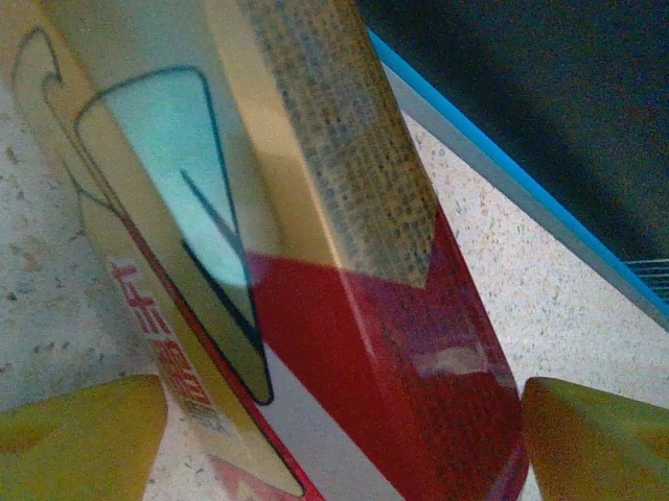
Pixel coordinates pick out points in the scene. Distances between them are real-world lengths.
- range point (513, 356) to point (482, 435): 5.9 inches
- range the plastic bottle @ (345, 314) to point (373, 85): 1.6 inches
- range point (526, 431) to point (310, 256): 2.6 inches
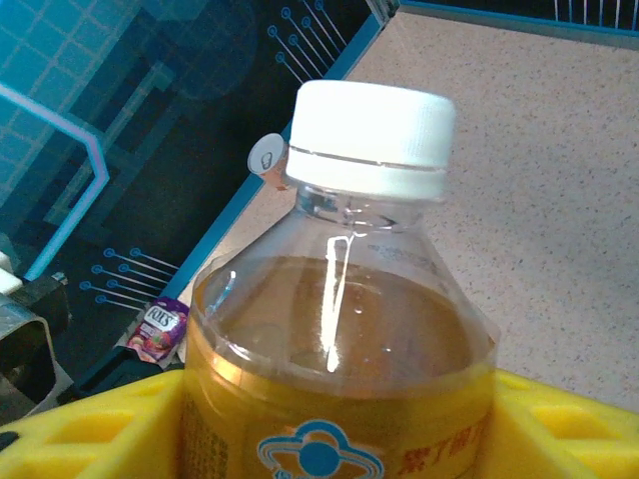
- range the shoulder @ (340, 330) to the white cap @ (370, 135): 1.4 inches
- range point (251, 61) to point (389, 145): 25.6 inches
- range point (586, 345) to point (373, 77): 19.6 inches
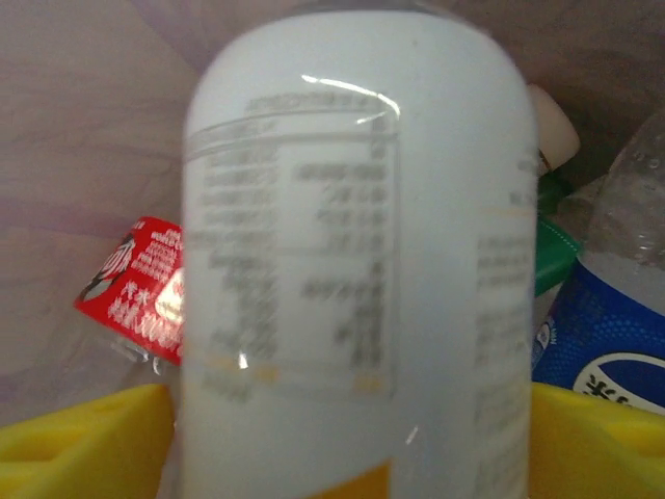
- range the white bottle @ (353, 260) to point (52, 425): 2.4 inches
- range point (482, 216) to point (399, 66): 1.0 inches
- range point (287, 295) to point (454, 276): 1.0 inches
